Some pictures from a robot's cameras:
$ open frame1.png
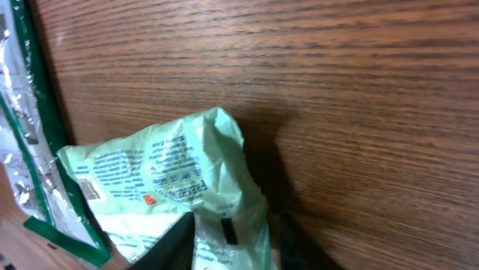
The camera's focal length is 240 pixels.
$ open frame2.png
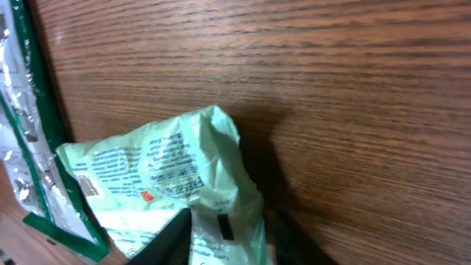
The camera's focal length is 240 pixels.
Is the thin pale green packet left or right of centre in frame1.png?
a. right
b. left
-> b
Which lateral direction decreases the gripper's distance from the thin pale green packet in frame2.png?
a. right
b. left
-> b
